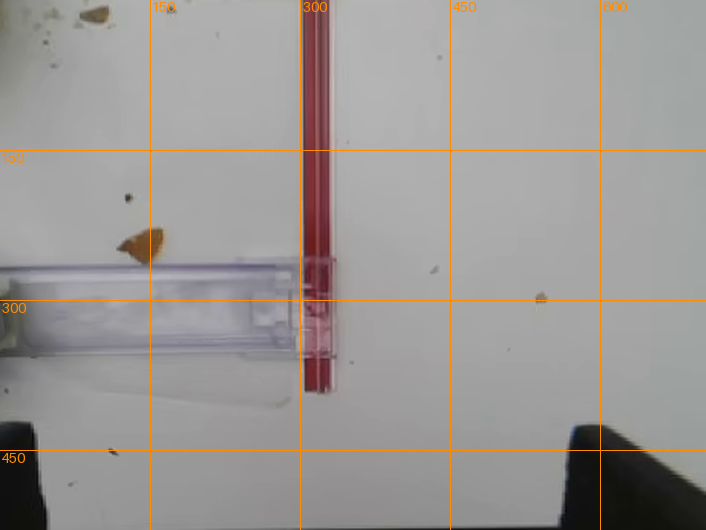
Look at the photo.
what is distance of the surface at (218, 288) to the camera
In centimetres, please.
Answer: 27.8 cm
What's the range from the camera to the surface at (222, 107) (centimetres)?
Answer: 27.0 cm
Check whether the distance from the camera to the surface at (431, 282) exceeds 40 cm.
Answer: no
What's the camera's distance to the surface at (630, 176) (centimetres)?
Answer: 28.8 cm
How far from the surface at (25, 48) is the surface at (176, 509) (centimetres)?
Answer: 18.1 cm
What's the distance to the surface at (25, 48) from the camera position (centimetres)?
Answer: 26.0 cm
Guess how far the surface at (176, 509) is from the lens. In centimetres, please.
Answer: 28.9 cm
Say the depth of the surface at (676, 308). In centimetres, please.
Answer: 29.7 cm
